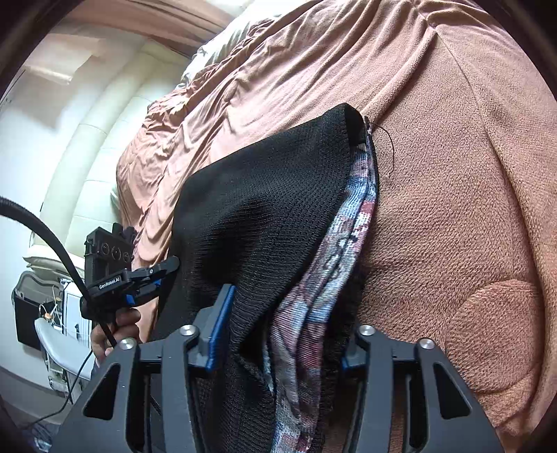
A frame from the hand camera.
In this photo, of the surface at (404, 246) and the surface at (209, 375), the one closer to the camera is the surface at (209, 375).
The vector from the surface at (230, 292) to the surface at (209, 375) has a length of 2.1 in.
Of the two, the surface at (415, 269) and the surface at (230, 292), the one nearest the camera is the surface at (415, 269).
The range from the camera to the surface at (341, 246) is 3.9 in.
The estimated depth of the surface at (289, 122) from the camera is 7.9 in.
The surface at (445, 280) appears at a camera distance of 2.9 in.
